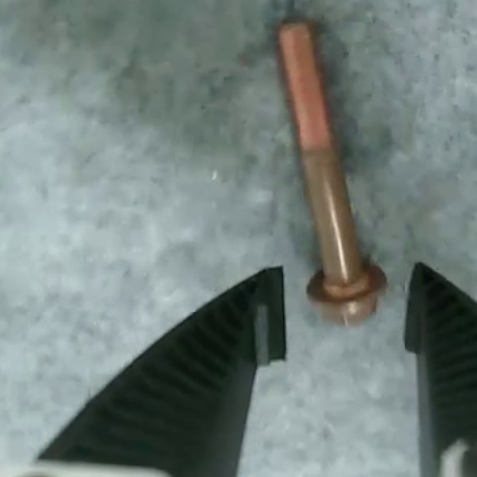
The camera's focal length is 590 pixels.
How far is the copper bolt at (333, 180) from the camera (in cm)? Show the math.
Actual size ~ 7.1 cm
Edge pixels: (313, 31), (352, 320)
Apparent size = sqrt((352 - 313)**2 + (320 - 31)**2) = 292 px
Depth = focal length * actual size / apparent size = 590 * 7.1 / 292 = 14.3 cm
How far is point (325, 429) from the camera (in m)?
0.19
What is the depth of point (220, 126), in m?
0.14
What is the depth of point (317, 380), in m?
0.18
